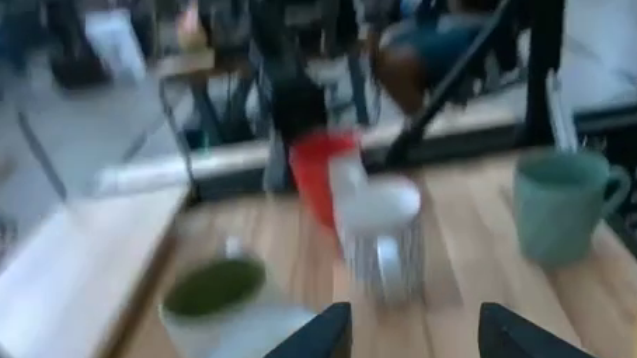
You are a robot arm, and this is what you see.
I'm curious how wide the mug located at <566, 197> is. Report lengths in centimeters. Approximately 10.8 centimeters.
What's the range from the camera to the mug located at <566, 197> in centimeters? Approximately 41.0 centimeters.
